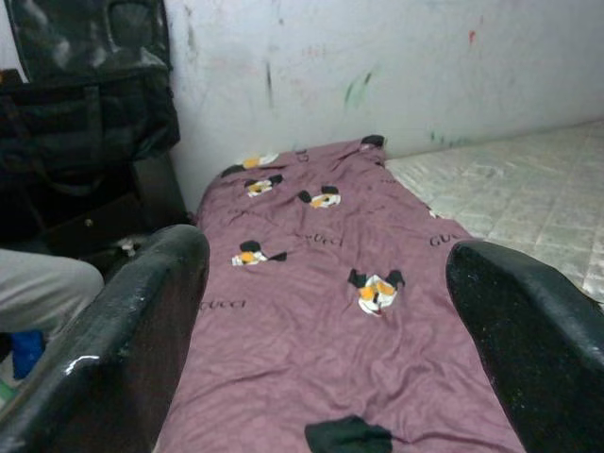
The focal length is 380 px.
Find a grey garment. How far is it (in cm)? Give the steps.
Position in the image: (44, 290)
Opposite edges: (43, 331), (53, 257)
Apparent size = sqrt((53 - 43)^2 + (331 - 257)^2) = 75 px
Real size ≈ 16.0 cm
Depth = focal length * real size / apparent size = 380 * 16.0 / 75 = 81.1 cm
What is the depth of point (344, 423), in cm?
48.9
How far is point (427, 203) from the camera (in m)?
1.066
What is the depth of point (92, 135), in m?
0.924
